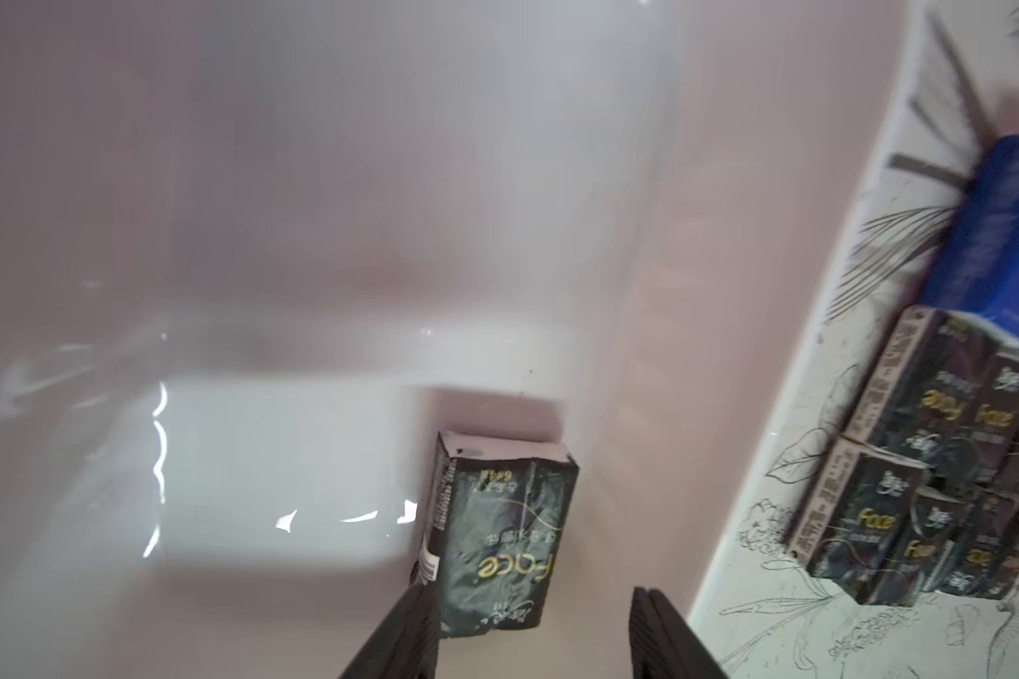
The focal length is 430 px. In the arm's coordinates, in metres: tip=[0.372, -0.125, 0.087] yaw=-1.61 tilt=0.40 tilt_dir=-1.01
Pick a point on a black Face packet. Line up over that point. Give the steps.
Black Face packet: at (502, 543)
Spot straight below the gripper: (493, 509)
Offset right in the image ≈ 0.004 m
Offset up in the image ≈ -0.013 m
Image right, in the arm's axes = (cos(yaw), sin(yaw)) = (cos(-1.61), sin(-1.61)) = (-0.039, -0.999)
Image up, in the arm's axes = (-sin(yaw), cos(yaw)) = (0.999, -0.039)
Move = offset right * image right + offset up * image up = 0.004 * (-0.039, -0.999) + (-0.013) * (0.999, -0.039) = (-0.013, -0.003) m
Target = tip + move = (0.372, -0.125) + (-0.013, -0.003) = (0.359, -0.128) m
Distance to move = sqrt((-0.013)^2 + (-0.003)^2) = 0.013 m
Lined up already (within 0.02 m)? 0.013 < 0.02, so yes
